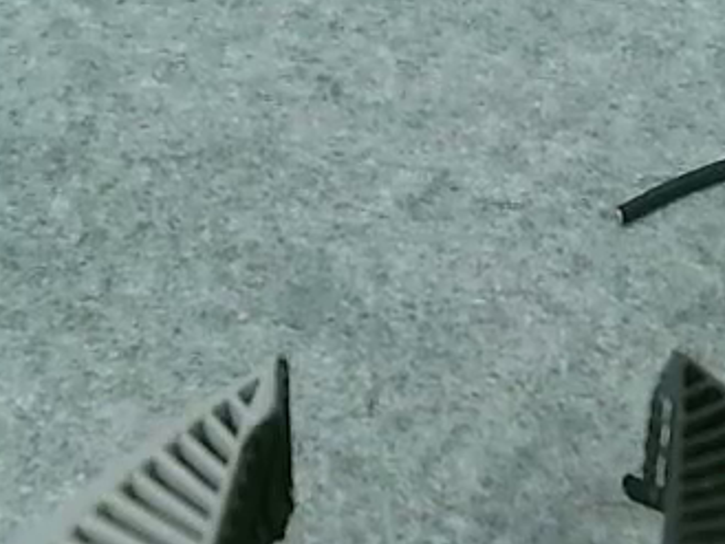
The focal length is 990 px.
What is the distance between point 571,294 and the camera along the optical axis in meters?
0.238

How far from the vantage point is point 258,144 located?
0.272 metres

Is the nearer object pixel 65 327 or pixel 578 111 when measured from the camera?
pixel 65 327

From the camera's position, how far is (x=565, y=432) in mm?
217

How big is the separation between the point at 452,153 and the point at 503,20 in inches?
2.26

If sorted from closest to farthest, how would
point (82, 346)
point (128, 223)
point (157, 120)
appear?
point (82, 346), point (128, 223), point (157, 120)

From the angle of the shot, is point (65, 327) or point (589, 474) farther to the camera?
point (65, 327)

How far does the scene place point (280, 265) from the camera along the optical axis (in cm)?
24.8

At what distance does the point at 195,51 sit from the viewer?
11.65 inches

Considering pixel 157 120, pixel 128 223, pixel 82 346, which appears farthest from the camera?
pixel 157 120

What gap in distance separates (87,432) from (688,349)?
0.137 meters

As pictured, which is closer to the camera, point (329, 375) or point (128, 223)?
point (329, 375)

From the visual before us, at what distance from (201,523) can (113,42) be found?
23.0cm

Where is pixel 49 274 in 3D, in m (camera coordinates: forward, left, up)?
(0.251, 0.078, 0.000)

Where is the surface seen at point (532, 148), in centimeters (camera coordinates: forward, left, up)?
(26.7, -4.6, 3.3)

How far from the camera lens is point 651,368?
225 mm

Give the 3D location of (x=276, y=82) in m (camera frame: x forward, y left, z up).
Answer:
(0.287, 0.025, 0.055)

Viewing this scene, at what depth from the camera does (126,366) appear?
234 millimetres

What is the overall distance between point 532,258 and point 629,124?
0.055 metres

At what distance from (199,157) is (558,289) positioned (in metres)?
0.104

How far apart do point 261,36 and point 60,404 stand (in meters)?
0.129

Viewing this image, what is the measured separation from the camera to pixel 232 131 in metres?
0.276

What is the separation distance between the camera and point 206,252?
0.252 meters
